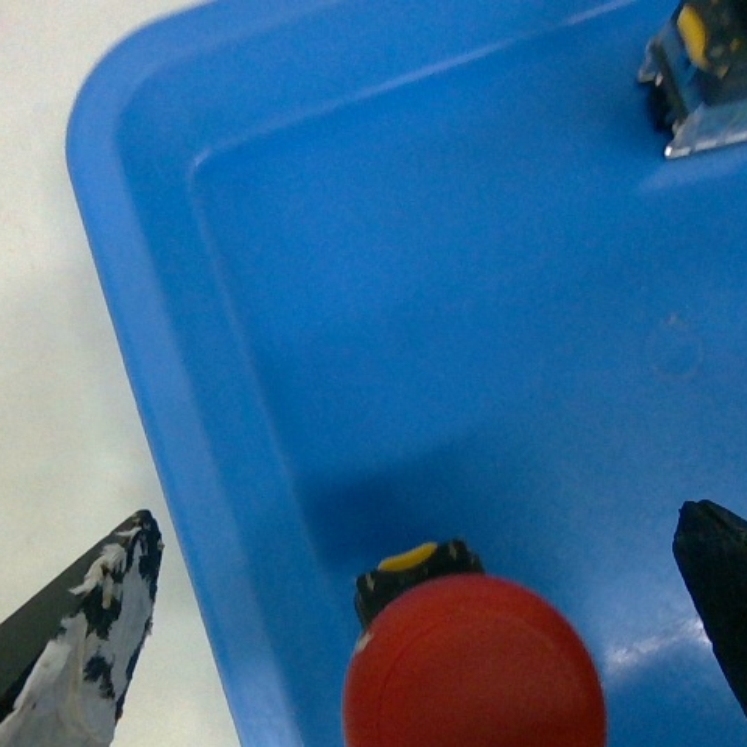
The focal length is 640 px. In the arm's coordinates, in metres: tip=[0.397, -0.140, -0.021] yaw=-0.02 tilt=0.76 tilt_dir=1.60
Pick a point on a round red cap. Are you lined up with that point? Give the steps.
Round red cap: pixel (473, 666)
Where the gripper would land if it went straight down: (422, 535)
Error right in the picture: about 0.004 m
Error up in the picture: about -0.016 m
Picture right, in the arm's axes = (cos(yaw), sin(yaw)) = (cos(-0.02), sin(-0.02)) = (1.000, -0.020)
Picture up, in the arm's axes = (-sin(yaw), cos(yaw)) = (0.020, 1.000)
Move = error right * picture right + error up * picture up = 0.004 * (1.000, -0.020) + (-0.016) * (0.020, 1.000) = (0.004, -0.016) m
Goal = tip + move = (0.397, -0.140) + (0.004, -0.016) = (0.401, -0.156) m
Distance to move = sqrt(0.004^2 + (-0.016)^2) = 0.016 m
Lined up (within 0.02 m)? 0.016 < 0.02, so yes
